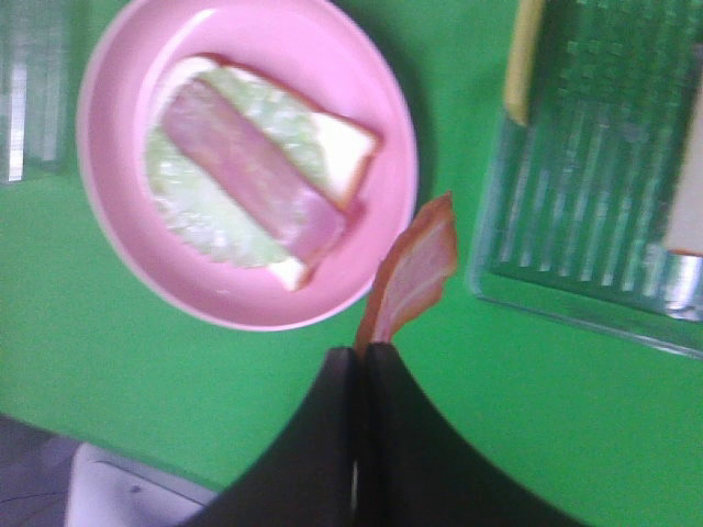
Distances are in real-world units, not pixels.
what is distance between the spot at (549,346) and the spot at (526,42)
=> Approximately 7 in.
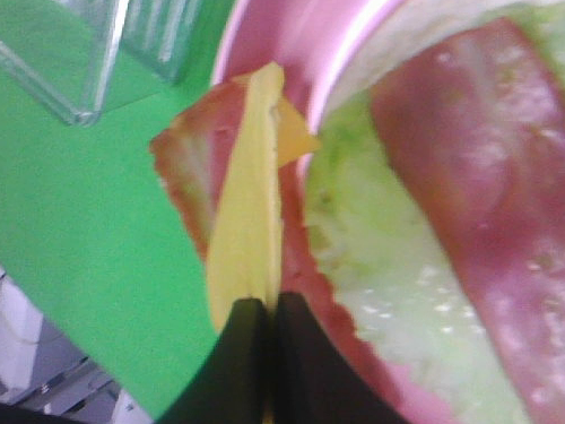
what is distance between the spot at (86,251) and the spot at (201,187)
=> Approximately 6 in.
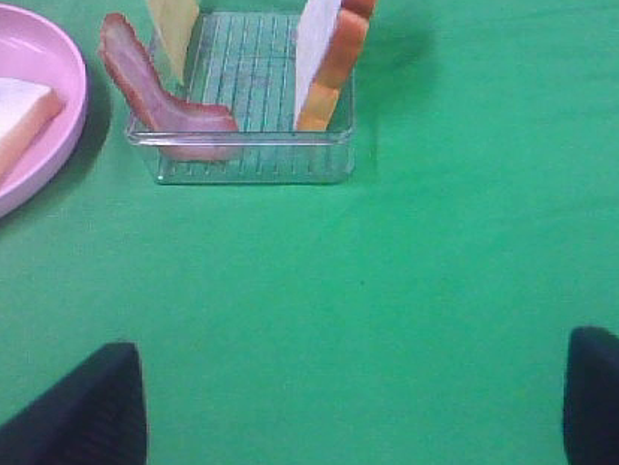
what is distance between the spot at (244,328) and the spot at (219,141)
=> Approximately 4 in.
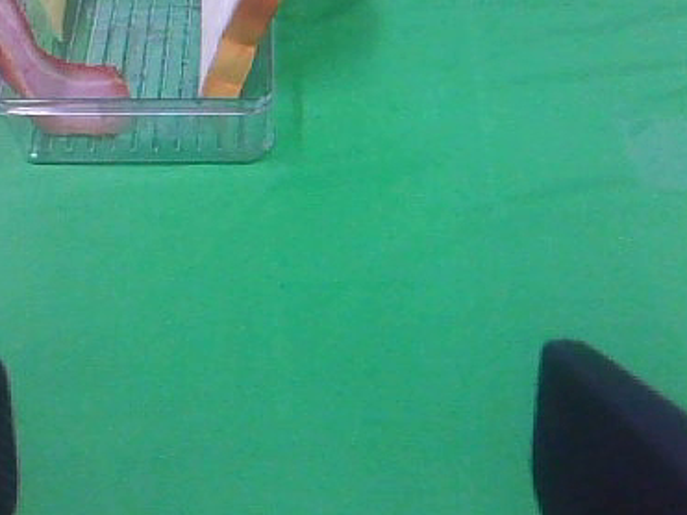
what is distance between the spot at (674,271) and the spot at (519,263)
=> Approximately 3 in.
